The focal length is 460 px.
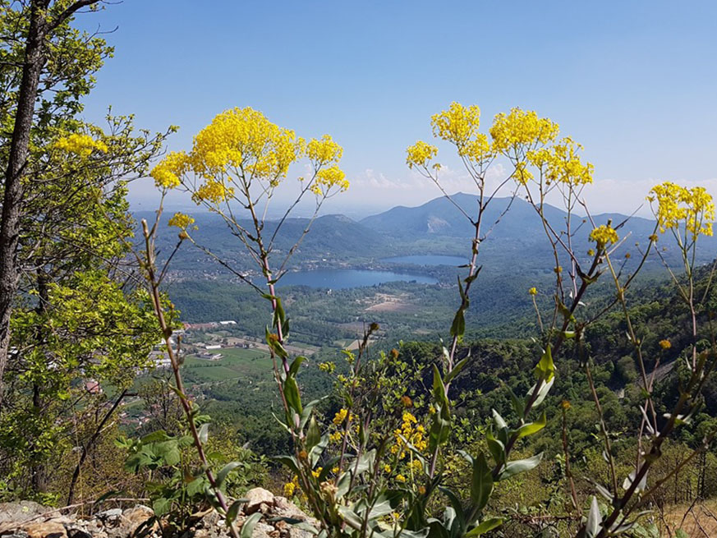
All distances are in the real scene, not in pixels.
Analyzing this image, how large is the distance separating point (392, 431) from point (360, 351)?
39 cm

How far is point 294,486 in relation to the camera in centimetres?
434

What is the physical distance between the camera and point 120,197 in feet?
31.6

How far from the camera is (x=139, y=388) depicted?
16.2 meters

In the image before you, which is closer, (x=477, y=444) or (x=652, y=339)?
(x=477, y=444)

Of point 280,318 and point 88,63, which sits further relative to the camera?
point 88,63

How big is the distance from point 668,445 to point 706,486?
26.9 feet

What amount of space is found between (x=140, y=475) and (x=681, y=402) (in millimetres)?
5834

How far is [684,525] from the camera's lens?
7.06 m

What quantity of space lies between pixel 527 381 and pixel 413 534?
41.2 meters

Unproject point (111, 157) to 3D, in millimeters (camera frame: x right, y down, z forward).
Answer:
(-3233, -1463, 6111)

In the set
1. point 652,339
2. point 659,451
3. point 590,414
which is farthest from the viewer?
point 652,339

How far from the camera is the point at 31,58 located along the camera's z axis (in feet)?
17.3

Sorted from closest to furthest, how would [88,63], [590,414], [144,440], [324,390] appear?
[144,440] → [88,63] → [590,414] → [324,390]

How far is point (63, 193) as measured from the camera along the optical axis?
7.26 metres

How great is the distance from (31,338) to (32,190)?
2.61 m

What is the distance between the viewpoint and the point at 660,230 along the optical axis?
6.94 feet

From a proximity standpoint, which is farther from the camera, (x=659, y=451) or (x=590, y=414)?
(x=590, y=414)

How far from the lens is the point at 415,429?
5.03 meters

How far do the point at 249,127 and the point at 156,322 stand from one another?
6.26 metres

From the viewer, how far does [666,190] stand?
6.73 feet

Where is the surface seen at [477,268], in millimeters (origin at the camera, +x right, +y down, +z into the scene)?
(562, -4, 2147)

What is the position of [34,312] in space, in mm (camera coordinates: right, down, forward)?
(-5344, 719, 7730)
